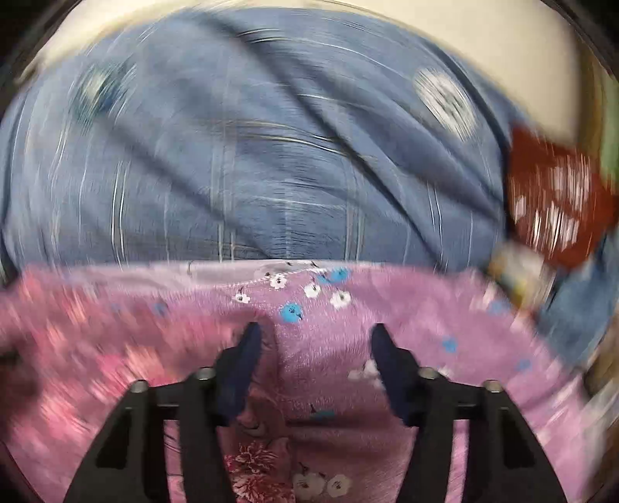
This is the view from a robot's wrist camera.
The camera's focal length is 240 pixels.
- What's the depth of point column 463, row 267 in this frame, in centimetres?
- 32.3 cm.
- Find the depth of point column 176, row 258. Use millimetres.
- 250 mm.
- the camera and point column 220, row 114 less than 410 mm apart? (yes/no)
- Yes.
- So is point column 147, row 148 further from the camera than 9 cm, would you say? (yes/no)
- Yes.
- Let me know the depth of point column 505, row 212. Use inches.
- 12.3 in.
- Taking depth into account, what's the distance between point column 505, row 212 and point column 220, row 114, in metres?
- 0.462 m.
